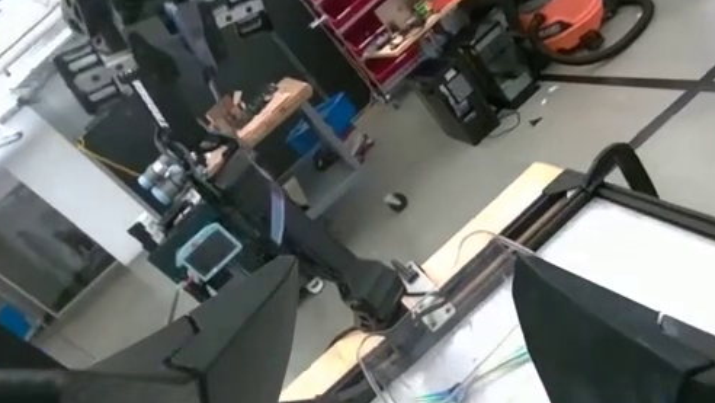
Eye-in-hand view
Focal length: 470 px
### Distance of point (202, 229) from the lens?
257cm

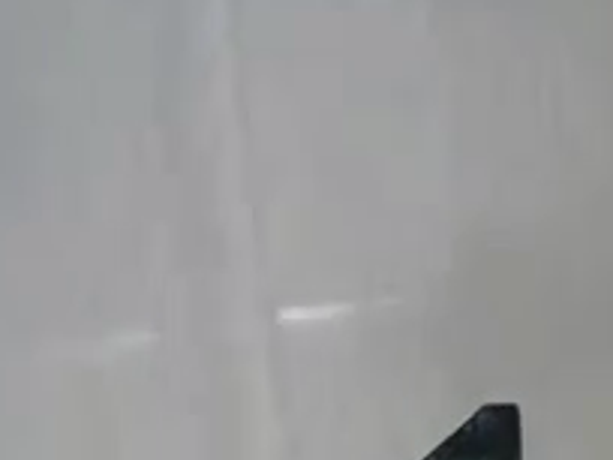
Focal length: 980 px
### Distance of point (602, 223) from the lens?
31cm

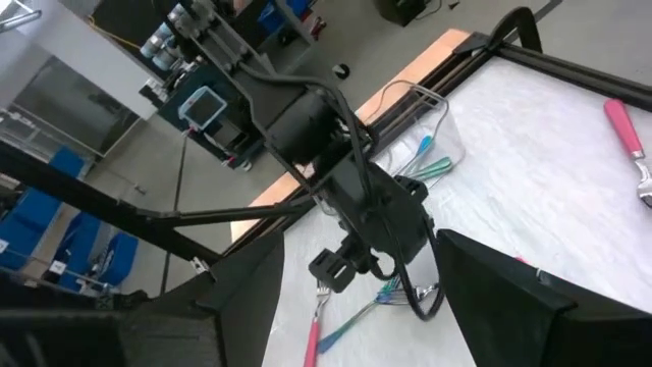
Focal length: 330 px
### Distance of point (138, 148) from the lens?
507cm

